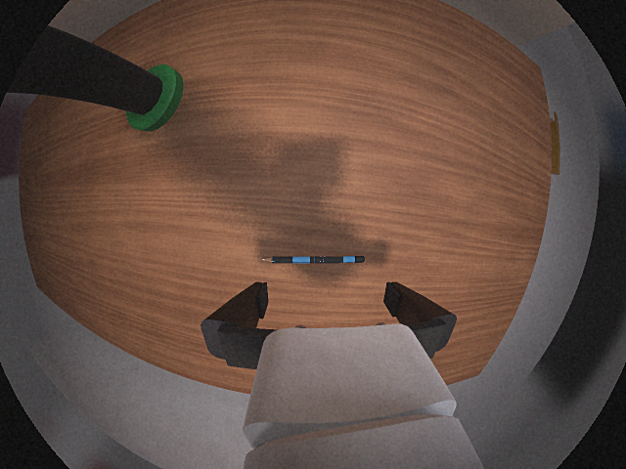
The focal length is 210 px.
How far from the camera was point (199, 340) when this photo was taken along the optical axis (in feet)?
0.881

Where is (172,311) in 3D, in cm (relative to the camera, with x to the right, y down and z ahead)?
(-21.3, 11.6, 25.5)

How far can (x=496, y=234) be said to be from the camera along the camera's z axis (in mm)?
225

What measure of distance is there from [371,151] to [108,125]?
38.5 cm

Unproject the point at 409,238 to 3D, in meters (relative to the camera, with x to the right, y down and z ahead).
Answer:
(0.112, 0.005, 0.226)

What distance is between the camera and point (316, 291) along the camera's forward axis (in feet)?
0.796

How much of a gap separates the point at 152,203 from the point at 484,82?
484mm

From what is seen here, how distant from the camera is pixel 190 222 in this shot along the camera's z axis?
0.221 m

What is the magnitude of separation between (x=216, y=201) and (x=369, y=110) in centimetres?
19.3

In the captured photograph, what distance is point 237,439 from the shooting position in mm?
324

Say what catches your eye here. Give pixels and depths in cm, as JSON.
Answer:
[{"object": "pen", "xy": [316, 259], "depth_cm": 22.5}]

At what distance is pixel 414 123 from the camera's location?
193mm

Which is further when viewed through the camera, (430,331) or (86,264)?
(86,264)

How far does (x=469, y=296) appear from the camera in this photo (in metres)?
0.251

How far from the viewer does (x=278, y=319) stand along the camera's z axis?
254mm

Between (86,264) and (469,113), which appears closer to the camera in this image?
(469,113)

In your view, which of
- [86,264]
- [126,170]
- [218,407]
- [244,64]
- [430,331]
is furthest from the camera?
[218,407]

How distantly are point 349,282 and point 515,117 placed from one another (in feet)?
1.197
